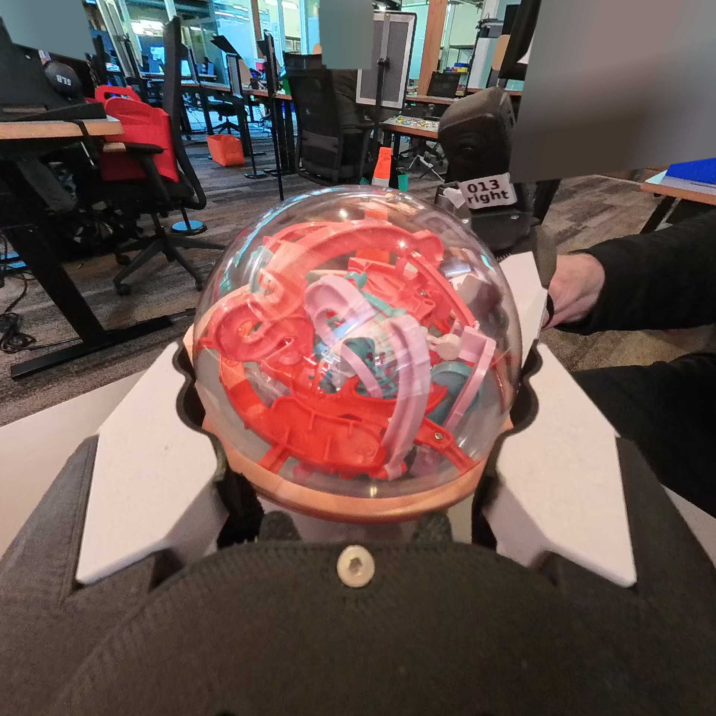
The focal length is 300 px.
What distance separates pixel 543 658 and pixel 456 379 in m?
0.075

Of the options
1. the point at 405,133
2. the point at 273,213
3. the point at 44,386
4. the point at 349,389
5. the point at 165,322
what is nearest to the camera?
the point at 349,389

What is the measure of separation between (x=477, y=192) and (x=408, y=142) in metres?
4.601

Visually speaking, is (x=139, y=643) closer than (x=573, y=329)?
Yes

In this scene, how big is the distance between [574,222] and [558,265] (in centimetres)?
340.9

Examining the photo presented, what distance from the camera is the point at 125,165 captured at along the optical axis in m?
1.261

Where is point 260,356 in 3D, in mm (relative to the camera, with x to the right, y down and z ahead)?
(-35, -1, 108)

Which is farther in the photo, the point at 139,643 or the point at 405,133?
the point at 405,133

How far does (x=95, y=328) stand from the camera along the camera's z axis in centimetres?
122.6

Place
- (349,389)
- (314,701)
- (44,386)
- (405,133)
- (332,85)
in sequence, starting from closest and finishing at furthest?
(314,701) < (349,389) < (44,386) < (332,85) < (405,133)

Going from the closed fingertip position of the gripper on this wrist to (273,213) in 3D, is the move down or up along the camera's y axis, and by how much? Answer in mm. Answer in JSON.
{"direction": "up", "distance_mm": 46}

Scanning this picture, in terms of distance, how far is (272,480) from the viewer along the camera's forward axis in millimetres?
102

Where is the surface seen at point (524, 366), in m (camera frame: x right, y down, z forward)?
(0.063, 0.003, 0.115)

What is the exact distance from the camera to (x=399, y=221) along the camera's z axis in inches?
4.87

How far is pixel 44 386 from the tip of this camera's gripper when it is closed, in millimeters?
1535

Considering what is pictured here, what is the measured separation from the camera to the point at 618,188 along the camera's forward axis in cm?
387.3

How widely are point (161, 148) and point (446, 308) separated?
164.2 centimetres

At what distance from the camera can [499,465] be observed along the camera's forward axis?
70 millimetres

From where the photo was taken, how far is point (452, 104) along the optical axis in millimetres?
203

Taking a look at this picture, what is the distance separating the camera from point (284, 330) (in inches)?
4.29

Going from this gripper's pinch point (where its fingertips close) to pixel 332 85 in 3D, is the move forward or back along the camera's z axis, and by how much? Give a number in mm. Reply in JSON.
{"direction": "forward", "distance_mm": 1538}

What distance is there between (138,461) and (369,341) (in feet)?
0.237

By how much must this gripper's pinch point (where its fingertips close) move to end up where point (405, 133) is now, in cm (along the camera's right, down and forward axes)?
(32.3, -149.9, 187.7)

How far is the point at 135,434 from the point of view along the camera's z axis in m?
0.078

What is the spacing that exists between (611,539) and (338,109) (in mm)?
2286

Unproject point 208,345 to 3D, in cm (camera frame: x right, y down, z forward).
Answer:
(-5.6, -0.5, 11.2)

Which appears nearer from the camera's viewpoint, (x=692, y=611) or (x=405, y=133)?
(x=692, y=611)
